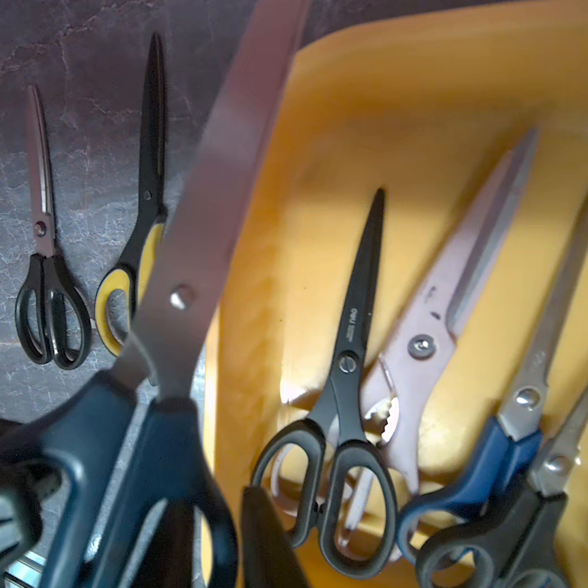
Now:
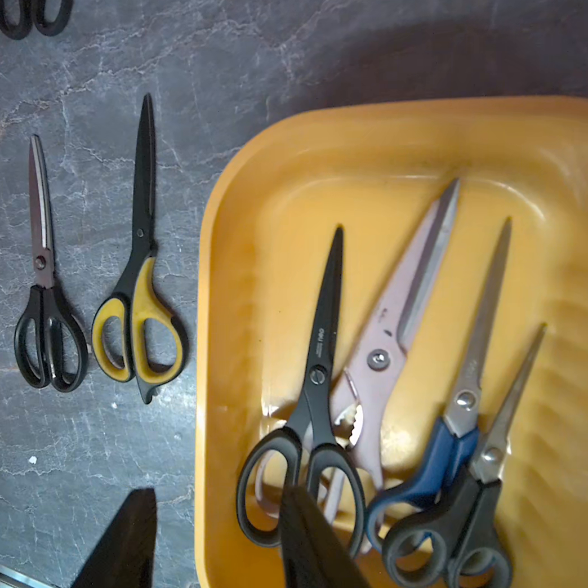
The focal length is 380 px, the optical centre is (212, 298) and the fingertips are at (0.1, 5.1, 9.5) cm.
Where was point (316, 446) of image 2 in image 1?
[342, 442]
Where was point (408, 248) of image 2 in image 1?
[465, 215]
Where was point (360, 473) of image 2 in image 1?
[392, 475]
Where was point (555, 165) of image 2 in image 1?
out of view
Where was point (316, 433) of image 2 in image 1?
[342, 427]
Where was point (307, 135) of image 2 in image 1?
[346, 64]
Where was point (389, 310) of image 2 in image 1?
[438, 289]
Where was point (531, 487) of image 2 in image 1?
out of view
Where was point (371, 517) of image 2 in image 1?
[403, 524]
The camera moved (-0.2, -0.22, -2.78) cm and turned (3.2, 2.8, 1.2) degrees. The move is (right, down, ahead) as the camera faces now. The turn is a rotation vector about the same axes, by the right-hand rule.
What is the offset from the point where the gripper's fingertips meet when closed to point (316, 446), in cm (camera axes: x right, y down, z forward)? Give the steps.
Same point in image 1: (342, 442)
Lens distortion: small, but non-square pixels can throw off triangulation
Depth ≈ 21.5 cm
Right of the camera ≈ 5.9 cm
Down from the camera ≈ 7.8 cm
Offset = (right, down, depth) − fingertips = (5.9, 7.8, 21.5) − (0.1, 5.1, 9.5) = (5.8, 2.7, 12.0) cm
Would closing now pinch that exact spot? no
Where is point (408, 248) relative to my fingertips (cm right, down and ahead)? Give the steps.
Same point in image 1: (465, 215)
Lens distortion: small
Without the rotation = (465, 215) rotated by (-3.2, -2.8, -1.2) degrees = (435, 234)
Shift in x = 435 − 408 = 27 px
Pixels from centre = 435 − 212 = 223 px
Depth = (focal length × move right − pixels from centre × move ahead) / shift = (380 × (-0.2) − 223 × (-2.78)) / 27 = (-76 − (-619.94)) / 27 = 543.94 / 27 = 20.1 cm
Right of the camera = (x − centre x) × depth / focal length = (408 − 212) × 20.1 / 380 = 10.4 cm
Down from the camera = (y − centre y) × depth / focal length = (248 − 298) × 20.1 / 380 = -2.6 cm
Offset = (right, down, depth) − fingertips = (10.4, -2.6, 20.1) − (0.1, 5.1, 9.5) = (10.3, -7.7, 10.6) cm
Would closing now pinch that exact spot? no
